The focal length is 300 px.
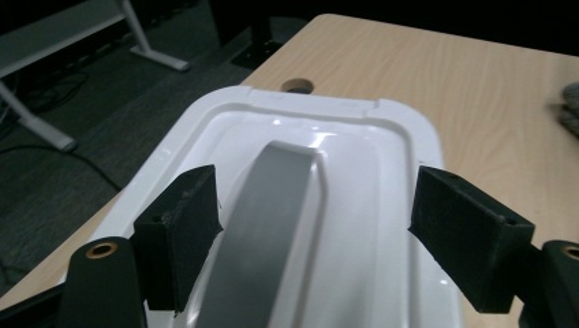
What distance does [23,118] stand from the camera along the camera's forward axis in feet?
4.885

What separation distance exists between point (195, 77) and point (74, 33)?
0.685 metres

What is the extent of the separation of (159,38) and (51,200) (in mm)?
1349

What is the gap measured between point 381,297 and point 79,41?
7.982 feet

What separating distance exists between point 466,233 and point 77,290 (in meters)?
0.086

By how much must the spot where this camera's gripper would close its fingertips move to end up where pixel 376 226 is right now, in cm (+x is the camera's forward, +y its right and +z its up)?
(3.1, 3.3, -2.3)

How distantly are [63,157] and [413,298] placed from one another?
5.451 feet

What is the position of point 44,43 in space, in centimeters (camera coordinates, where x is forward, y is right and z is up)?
(152.7, -127.3, 62.8)

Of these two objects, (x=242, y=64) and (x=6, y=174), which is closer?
(x=6, y=174)

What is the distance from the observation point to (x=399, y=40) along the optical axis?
51.1 cm

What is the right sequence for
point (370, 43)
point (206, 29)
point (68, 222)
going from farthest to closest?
point (206, 29), point (68, 222), point (370, 43)

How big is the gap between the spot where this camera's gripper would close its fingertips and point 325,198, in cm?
4.4

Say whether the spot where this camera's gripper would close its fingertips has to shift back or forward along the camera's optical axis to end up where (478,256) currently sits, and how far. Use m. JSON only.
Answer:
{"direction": "back", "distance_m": 0.042}

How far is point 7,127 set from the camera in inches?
60.65

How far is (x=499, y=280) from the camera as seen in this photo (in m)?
0.069

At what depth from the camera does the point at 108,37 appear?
2.037 meters

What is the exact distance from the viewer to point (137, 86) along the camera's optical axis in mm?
1694

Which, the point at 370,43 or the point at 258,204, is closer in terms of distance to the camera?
the point at 258,204

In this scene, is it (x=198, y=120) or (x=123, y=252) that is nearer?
(x=123, y=252)

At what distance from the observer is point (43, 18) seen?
4.863 feet

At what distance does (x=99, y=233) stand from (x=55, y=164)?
1535 mm

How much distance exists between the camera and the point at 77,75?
5.999 ft

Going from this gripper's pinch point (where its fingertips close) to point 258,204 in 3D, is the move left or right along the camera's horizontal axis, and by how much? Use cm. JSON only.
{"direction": "left", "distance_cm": 2.1}

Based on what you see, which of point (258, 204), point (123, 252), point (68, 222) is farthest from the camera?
point (68, 222)

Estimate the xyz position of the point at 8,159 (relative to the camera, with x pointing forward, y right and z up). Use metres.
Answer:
(1.383, -1.318, 0.023)

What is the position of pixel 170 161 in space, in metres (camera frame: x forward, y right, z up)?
(0.177, -0.071, 0.001)

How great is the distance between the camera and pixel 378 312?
0.119 m
